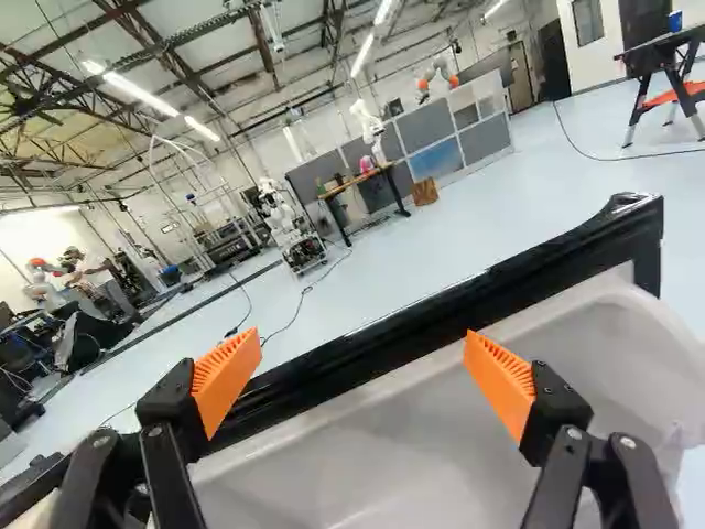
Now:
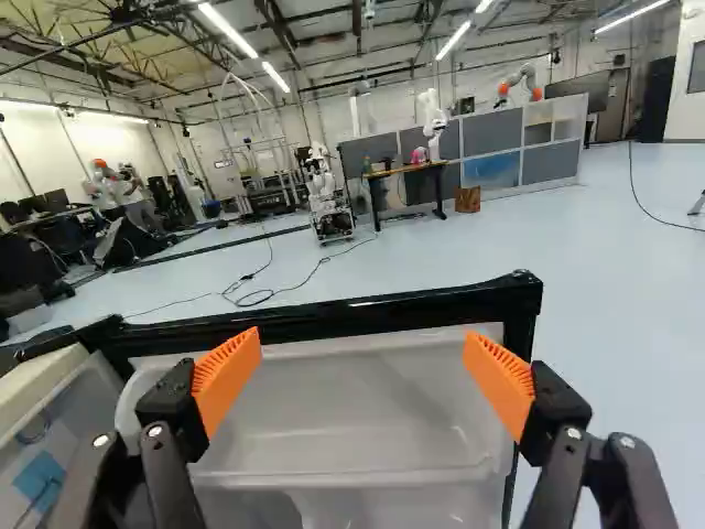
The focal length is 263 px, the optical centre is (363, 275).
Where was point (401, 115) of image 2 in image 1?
[335, 133]
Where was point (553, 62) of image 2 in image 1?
[456, 52]
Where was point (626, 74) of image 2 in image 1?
[521, 46]
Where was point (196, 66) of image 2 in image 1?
[117, 139]
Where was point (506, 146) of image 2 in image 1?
[442, 134]
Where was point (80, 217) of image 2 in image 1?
[30, 326]
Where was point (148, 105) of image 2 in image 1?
[75, 190]
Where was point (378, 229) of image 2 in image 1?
[349, 244]
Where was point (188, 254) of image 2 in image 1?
[159, 328]
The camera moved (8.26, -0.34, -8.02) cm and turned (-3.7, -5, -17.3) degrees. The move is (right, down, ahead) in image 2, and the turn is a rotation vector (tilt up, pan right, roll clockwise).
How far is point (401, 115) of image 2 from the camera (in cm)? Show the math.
Match in image 1: (335, 133)
Lens distortion: small
Without the rotation = (335, 133) rotated by (3.7, 5, 17.3) degrees = (405, 112)
Disparity in x = 405 − 401 = 4 px, too small to triangulate
Estimated depth ≈ 709.5 cm
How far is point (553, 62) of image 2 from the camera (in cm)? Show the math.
Match in image 1: (456, 52)
Lens distortion: too large to triangulate
Estimated depth ≈ 661.5 cm
